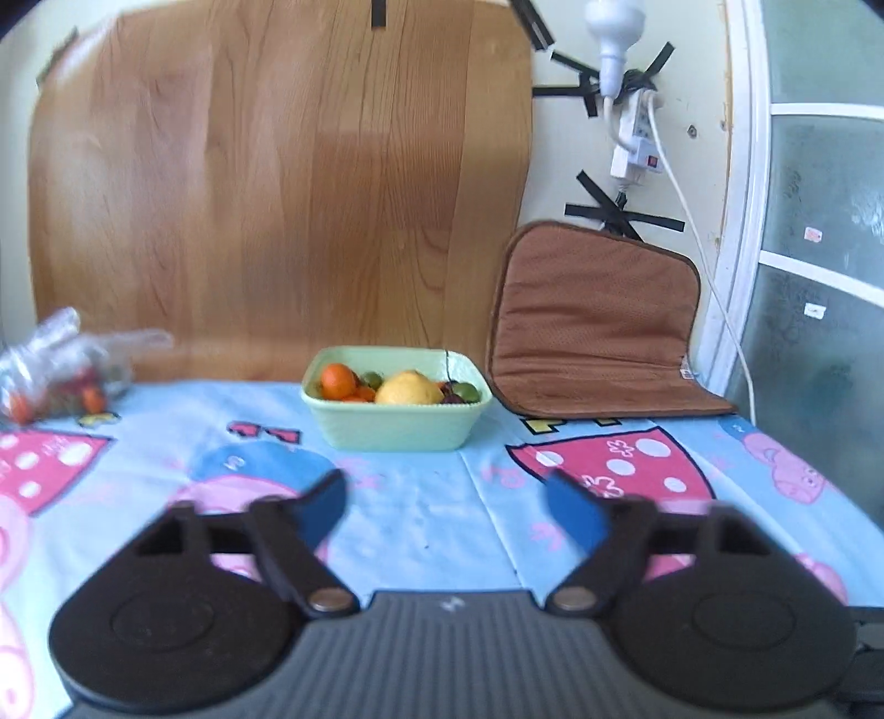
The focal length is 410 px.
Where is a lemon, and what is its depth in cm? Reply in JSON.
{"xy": [406, 387], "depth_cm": 36.6}
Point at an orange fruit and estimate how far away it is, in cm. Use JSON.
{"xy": [336, 380], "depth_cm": 38.5}
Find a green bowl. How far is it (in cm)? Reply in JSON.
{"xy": [348, 425], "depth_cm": 34.6}
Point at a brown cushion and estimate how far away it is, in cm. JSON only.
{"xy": [594, 313], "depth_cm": 58.1}
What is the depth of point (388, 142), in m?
0.43
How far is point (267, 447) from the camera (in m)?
0.35
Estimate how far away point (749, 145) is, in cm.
49.3
